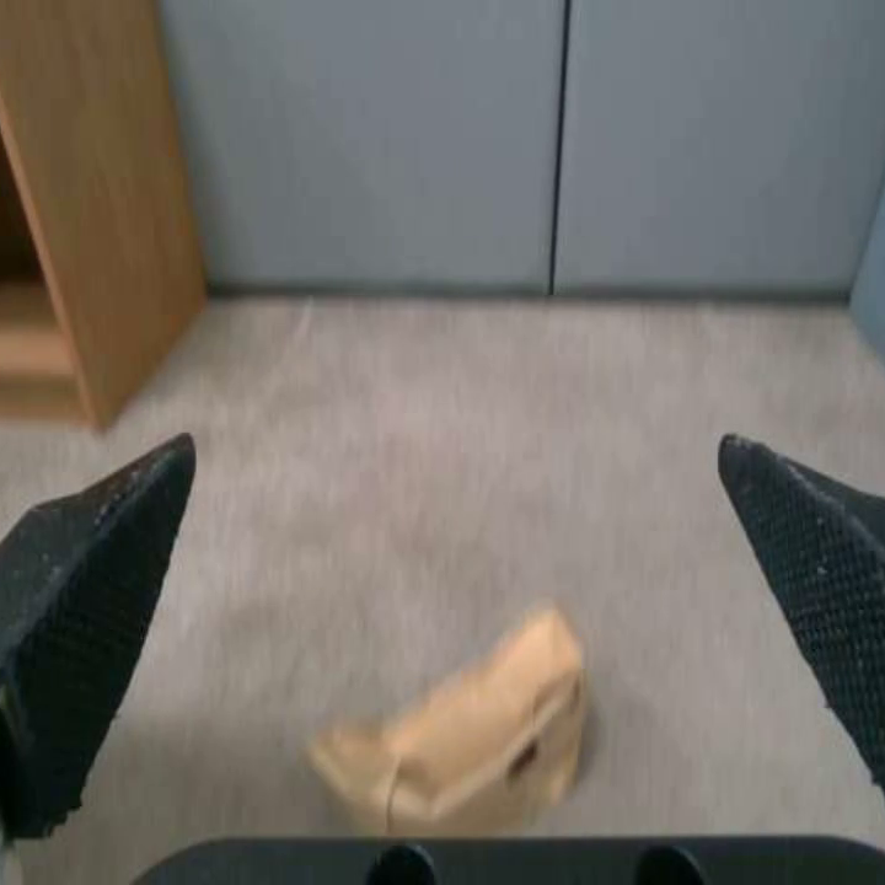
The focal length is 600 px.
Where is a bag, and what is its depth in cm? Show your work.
Pixel: (475, 745)
Opposite edges: (351, 819), (587, 686)
Apparent size = sqrt((587 - 351)^2 + (819 - 686)^2) = 271 px
Real size ≈ 15.1 cm
Distance from the camera = focal length * real size / apparent size = 600 * 15.1 / 271 = 33.4 cm
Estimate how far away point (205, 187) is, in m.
0.917
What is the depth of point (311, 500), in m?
0.588
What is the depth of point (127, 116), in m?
0.741
